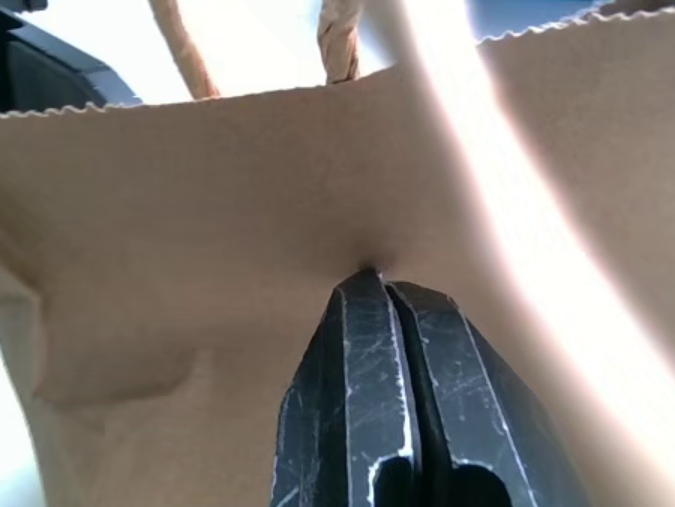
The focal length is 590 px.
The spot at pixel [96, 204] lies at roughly 96 millimetres from the camera.
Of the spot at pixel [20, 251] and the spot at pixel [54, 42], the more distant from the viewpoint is the spot at pixel [54, 42].
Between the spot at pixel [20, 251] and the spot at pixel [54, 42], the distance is 66 millimetres.
